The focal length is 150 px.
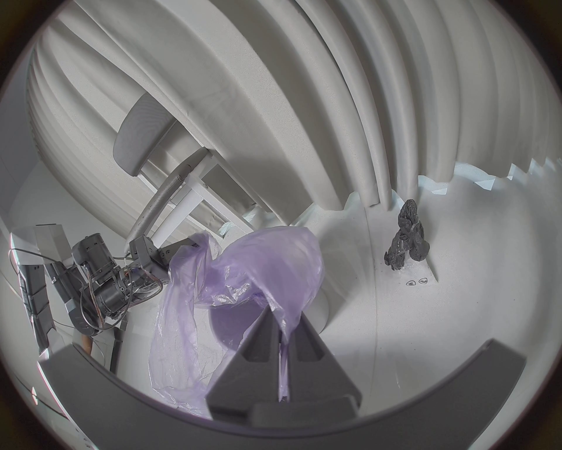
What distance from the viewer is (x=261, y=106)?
12.66 inches

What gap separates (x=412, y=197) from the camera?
0.341 metres

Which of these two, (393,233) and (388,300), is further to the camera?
(393,233)

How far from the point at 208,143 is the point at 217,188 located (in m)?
0.299

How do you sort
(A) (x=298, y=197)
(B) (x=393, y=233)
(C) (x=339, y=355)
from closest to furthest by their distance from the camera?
(C) (x=339, y=355) < (B) (x=393, y=233) < (A) (x=298, y=197)

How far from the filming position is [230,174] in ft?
2.184

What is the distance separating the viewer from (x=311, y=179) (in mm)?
460

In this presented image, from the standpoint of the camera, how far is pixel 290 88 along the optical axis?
0.843 ft

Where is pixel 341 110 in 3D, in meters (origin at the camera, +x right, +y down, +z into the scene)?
(0.125, -0.233, 0.253)

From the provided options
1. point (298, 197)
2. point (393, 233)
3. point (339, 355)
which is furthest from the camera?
point (298, 197)

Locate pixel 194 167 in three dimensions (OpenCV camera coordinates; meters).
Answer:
(-0.210, -0.140, 0.325)

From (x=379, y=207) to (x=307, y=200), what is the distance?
10.62 inches

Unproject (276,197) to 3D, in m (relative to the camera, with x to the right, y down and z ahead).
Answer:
(-0.014, -0.098, 0.532)

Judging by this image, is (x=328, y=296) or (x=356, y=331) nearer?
(x=356, y=331)

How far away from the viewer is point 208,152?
48.7 cm

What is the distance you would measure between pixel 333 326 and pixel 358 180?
0.407m

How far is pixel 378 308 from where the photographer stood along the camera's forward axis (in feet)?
1.022

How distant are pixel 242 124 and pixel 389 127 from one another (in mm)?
375

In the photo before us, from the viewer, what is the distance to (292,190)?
1.777 feet

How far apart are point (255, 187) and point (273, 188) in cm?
6.4

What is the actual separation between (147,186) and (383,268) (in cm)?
99.1

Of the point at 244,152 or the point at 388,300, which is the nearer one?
the point at 388,300

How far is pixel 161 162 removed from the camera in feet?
1.946
